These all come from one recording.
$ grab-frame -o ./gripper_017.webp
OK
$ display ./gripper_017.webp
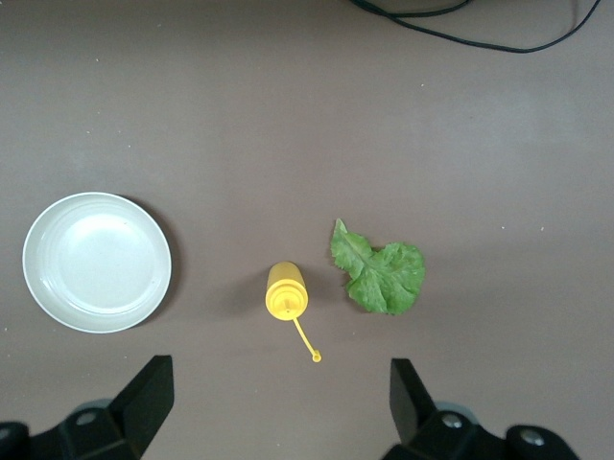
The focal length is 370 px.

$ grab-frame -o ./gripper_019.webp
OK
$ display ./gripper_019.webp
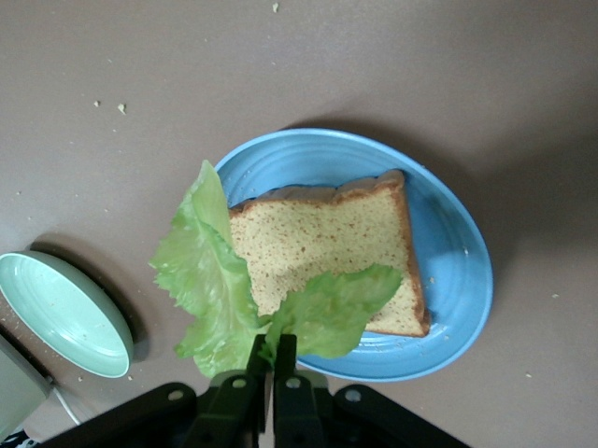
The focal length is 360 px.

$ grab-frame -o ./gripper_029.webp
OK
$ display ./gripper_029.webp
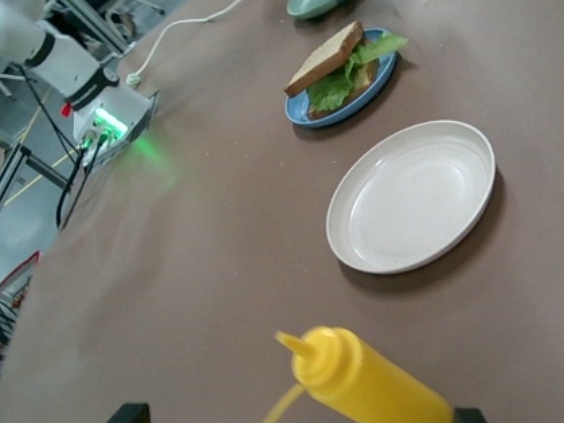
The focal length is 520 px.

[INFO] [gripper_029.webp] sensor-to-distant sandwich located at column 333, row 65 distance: 76.8 cm
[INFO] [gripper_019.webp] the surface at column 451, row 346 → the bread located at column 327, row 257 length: 9.9 cm
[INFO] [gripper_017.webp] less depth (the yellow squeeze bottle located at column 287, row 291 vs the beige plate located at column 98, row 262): the yellow squeeze bottle
